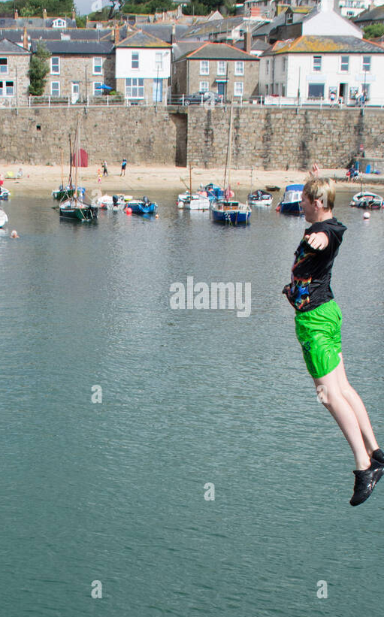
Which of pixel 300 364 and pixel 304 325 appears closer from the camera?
pixel 304 325

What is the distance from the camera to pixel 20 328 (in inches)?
1310

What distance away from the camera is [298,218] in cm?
6736

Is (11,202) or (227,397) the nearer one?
(227,397)

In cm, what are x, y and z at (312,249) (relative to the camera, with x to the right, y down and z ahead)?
(92, -44, 684)

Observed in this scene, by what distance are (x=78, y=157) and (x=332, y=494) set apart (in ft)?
207

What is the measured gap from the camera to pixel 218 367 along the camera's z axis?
29.1 meters

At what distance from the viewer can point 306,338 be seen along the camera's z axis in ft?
23.6

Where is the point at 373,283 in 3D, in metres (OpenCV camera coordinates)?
(8.81, -1.20, 43.63)

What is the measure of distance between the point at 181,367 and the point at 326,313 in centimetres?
2182

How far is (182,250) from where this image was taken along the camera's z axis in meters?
51.3

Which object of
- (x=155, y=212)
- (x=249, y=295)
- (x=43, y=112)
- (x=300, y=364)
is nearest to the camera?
(x=300, y=364)

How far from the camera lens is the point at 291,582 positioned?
16.6 metres

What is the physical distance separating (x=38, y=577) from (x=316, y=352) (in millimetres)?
11478

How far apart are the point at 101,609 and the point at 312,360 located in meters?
10.4

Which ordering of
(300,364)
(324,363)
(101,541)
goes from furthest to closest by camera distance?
1. (300,364)
2. (101,541)
3. (324,363)

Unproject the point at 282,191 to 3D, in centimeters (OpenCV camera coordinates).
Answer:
(782, -1006, 7771)

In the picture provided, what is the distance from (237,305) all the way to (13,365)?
12.6 meters

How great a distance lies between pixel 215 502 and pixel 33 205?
53346mm

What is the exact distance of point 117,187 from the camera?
255ft

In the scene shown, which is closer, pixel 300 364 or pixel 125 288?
pixel 300 364

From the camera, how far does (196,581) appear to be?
16.7 metres

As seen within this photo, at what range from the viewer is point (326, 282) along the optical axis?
7.15 m
